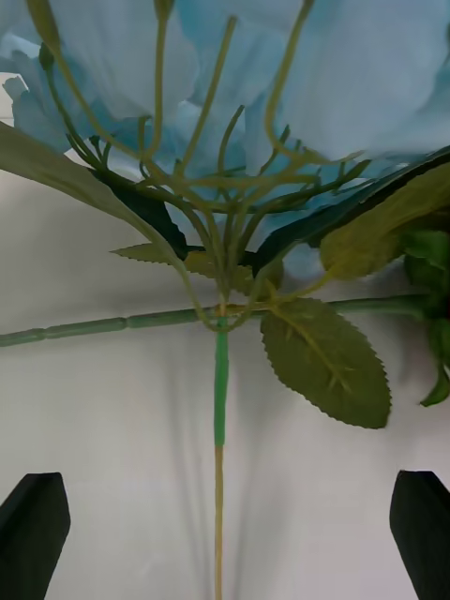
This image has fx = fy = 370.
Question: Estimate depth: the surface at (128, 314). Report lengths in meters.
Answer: About 0.161 meters.

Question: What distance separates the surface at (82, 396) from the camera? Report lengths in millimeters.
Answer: About 158 millimeters.

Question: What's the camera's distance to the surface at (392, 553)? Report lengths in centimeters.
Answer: About 15.0 centimeters.

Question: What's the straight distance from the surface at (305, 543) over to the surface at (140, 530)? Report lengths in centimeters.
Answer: About 6.9 centimeters.

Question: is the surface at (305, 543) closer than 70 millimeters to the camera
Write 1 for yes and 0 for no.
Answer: 0

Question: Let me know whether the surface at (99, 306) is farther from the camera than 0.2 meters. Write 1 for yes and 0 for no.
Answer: 0

